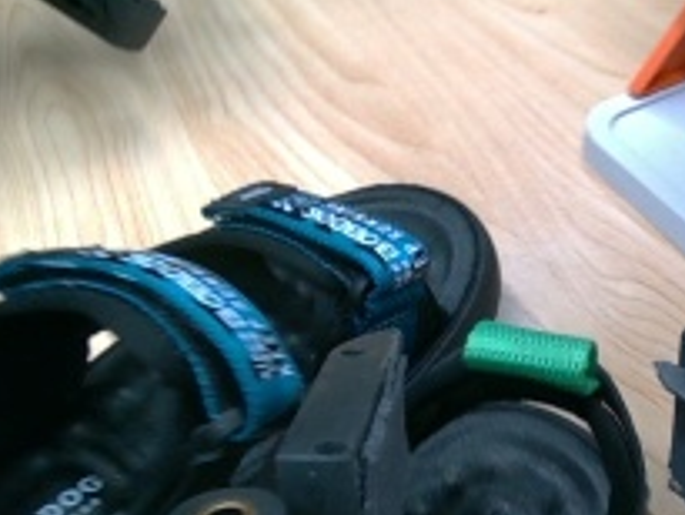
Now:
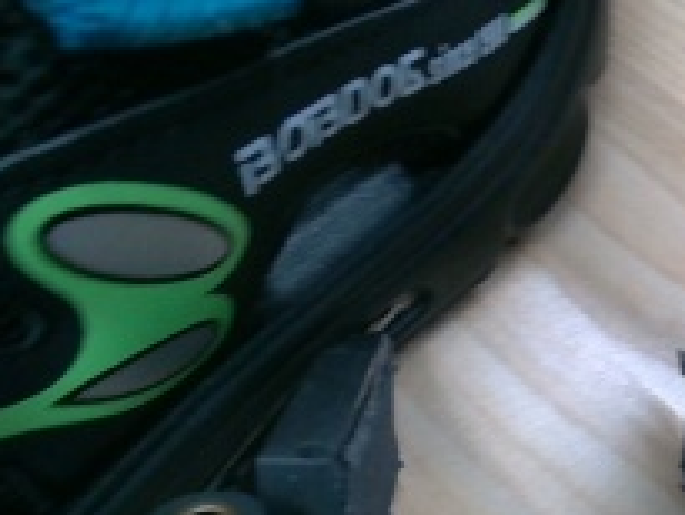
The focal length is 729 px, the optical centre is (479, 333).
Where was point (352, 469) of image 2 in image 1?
on the gripper
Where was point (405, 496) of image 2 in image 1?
out of view
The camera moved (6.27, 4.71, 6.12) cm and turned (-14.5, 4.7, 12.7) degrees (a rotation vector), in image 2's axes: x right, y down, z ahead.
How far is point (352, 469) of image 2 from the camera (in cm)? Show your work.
In image 1: it moves with the camera, so can't triangulate
Depth ≈ 6.7 cm
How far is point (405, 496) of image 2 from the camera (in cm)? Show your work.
In image 1: out of view, so can't triangulate
Depth ≈ 11.0 cm
